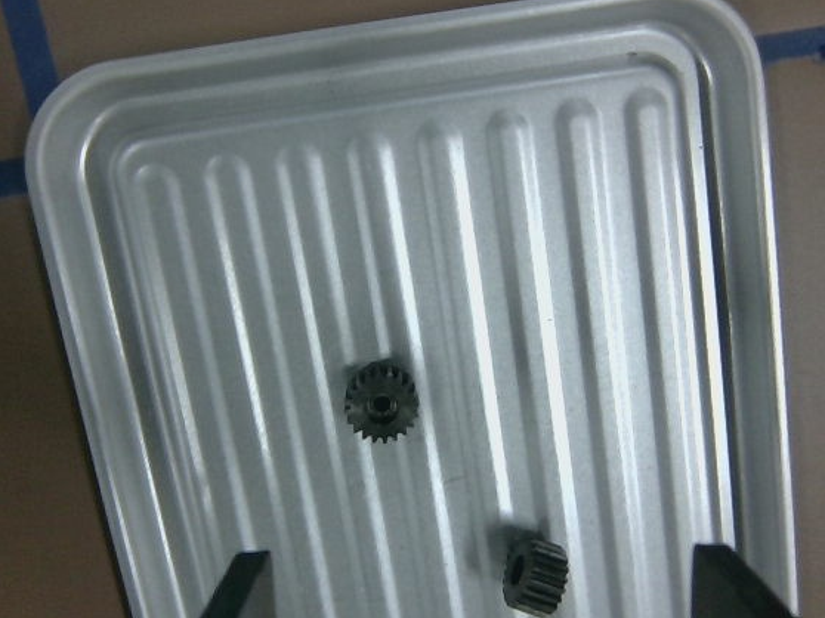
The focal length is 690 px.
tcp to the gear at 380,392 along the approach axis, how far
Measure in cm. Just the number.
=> 3.7
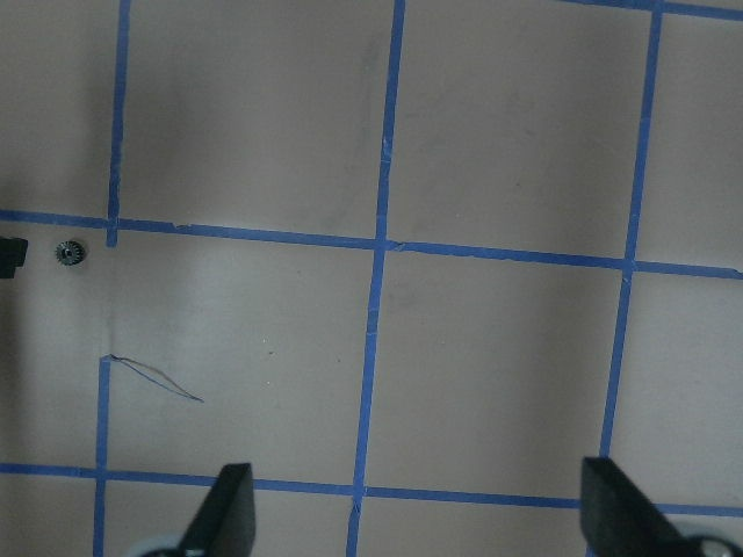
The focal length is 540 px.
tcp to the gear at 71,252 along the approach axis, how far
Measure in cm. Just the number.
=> 33.9
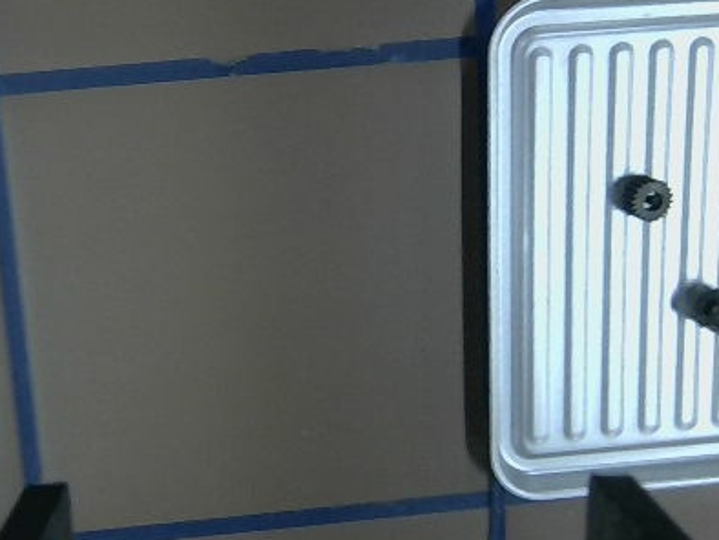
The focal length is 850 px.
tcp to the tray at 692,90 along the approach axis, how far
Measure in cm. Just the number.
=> 27.0
